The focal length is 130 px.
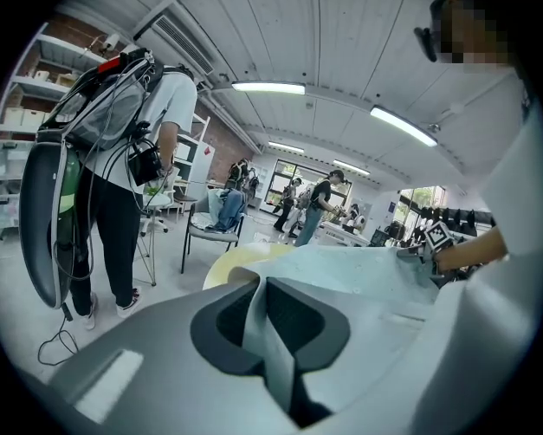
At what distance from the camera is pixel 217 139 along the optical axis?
10.422ft

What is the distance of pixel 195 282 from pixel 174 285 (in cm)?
18.4

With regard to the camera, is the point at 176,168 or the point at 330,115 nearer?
the point at 176,168

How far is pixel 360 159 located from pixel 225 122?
393.2 centimetres

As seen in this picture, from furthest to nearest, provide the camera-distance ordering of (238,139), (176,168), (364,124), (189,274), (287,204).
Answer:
(238,139) > (287,204) > (364,124) > (176,168) > (189,274)

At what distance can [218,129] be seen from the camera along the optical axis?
9.997ft

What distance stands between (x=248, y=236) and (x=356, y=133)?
324.4 cm

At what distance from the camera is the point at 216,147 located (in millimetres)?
3279

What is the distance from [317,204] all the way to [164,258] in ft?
6.575

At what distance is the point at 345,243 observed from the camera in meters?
1.721

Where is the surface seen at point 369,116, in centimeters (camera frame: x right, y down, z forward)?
(178.3, -179.8, 167.7)

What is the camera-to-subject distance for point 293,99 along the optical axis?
2009 millimetres

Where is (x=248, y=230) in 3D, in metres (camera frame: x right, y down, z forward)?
(-0.492, 0.284, 2.708)

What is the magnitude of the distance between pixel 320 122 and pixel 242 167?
7.400 feet

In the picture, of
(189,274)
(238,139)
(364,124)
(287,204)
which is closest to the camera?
(189,274)

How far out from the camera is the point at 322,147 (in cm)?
334.3

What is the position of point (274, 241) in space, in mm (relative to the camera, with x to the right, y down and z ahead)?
(72, 495, 2677)

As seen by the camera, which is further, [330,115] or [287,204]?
[287,204]

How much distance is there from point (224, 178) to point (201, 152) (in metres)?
2.037

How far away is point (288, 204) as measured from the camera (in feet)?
10.898

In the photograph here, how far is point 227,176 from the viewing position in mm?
4357

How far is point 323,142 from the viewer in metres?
3.309

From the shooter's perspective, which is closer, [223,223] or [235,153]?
[223,223]
